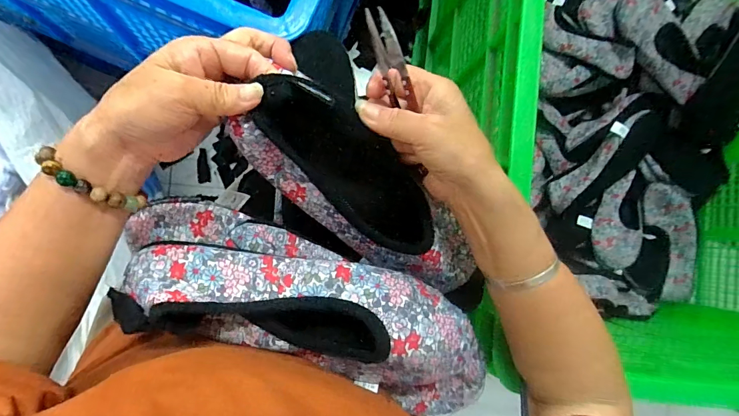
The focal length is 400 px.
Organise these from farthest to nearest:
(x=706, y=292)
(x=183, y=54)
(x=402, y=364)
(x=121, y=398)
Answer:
(x=706, y=292) → (x=402, y=364) → (x=183, y=54) → (x=121, y=398)

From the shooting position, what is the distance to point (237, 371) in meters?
0.238

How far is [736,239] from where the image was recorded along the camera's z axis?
888mm

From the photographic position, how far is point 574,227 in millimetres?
886

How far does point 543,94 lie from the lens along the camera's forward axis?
0.856 m

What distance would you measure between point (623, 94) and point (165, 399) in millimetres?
1047

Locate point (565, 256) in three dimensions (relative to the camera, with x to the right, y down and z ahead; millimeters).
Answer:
(432, 106, 890)

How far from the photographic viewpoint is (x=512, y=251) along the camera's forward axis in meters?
0.294

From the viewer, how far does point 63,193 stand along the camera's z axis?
255mm

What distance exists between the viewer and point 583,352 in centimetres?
30.3

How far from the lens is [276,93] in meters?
0.265

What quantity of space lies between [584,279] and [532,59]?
1.910 feet

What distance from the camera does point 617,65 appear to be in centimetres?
85.2

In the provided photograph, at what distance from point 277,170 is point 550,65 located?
0.758 m

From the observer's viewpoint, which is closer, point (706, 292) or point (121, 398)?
point (121, 398)

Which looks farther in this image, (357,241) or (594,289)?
(594,289)

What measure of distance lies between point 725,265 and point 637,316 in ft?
0.779

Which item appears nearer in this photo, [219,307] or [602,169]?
[219,307]

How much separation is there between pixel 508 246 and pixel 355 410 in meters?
0.153

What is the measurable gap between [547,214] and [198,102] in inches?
33.05

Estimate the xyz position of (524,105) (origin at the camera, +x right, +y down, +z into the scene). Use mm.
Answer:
(154, -102, 402)

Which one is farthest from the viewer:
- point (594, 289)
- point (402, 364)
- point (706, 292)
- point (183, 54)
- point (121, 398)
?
point (706, 292)

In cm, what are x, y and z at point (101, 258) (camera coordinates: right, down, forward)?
(-19.1, 3.6, 28.8)
